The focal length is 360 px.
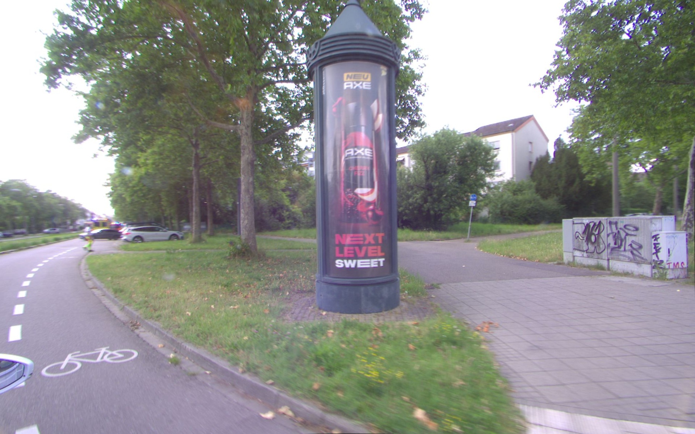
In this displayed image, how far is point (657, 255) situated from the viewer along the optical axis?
8.44 meters

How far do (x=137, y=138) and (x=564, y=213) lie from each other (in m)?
45.8

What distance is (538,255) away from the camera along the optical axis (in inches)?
508

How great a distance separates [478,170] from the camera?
100 feet

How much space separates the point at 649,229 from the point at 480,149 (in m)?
21.9

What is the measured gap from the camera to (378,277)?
5844 mm

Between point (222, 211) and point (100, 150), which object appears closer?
point (100, 150)

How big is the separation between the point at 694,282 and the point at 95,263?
1703 centimetres

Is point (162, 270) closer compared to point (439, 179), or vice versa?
point (162, 270)

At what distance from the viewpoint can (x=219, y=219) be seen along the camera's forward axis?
194ft

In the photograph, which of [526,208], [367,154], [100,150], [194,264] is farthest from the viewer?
[526,208]

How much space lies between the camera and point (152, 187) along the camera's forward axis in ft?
108

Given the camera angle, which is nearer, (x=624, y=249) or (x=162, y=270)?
(x=624, y=249)

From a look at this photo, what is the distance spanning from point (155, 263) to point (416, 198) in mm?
21231

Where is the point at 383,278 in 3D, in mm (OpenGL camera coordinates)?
(582, -863, -5848)

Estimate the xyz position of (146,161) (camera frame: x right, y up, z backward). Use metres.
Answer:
(-17.66, 5.23, -31.11)

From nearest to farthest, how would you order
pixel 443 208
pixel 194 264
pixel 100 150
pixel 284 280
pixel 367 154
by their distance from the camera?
1. pixel 367 154
2. pixel 284 280
3. pixel 194 264
4. pixel 100 150
5. pixel 443 208

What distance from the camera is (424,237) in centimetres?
2390

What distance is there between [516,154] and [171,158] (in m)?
42.1

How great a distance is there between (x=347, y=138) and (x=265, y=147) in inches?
506

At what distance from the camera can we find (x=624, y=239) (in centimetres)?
920

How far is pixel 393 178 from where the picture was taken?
613cm

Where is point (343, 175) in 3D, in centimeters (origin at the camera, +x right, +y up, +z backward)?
(-7, 76, -583)
